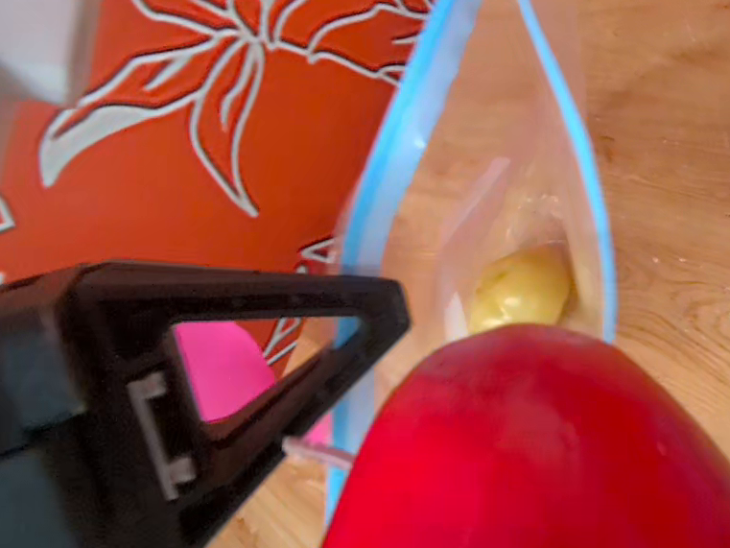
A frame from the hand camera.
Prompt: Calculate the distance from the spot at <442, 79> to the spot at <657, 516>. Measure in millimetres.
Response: 124 mm.

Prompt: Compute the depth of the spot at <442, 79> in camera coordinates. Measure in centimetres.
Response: 16.5 cm.

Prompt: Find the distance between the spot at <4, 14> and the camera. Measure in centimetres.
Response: 15.7 cm.

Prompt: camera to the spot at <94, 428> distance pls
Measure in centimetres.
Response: 16.7 cm.

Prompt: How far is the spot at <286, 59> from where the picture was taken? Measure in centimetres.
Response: 67.6 cm.

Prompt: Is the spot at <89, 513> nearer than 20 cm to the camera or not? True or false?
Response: True.

